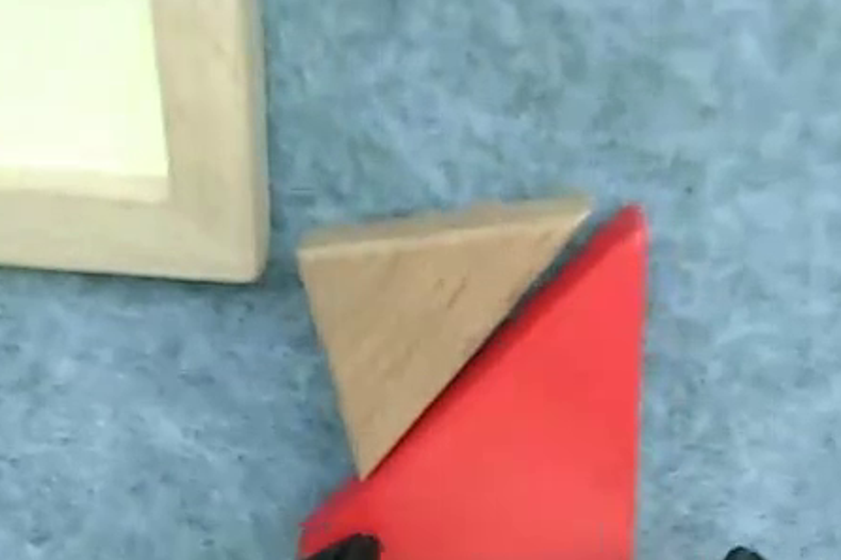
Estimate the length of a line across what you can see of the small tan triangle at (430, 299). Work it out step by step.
Physical span ≈ 2.2 cm
Endpoints: (347, 226), (481, 344)
Span in pixels = sqrt((481 - 347)^2 + (344 - 226)^2) = 179 px
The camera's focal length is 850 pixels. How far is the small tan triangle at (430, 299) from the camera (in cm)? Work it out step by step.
Depth = focal length * physical span / span in pixels = 850 * 2.2 / 179 = 10.4 cm
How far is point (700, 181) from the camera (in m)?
0.103
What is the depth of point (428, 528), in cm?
11.9
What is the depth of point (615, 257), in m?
0.100
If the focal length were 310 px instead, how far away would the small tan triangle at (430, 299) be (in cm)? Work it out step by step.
Depth = focal length * physical span / span in pixels = 310 * 2.2 / 179 = 3.8 cm
